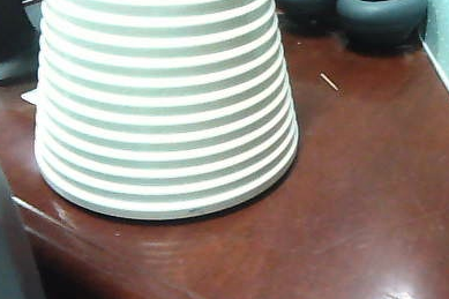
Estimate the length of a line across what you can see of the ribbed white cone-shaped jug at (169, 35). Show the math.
Physical size ≈ 13.2 cm
Endpoints: (42, 35), (279, 35)
Size in the image = 279 - 42 = 237 px
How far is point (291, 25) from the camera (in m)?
0.556
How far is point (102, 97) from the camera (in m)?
0.276
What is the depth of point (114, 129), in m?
0.280
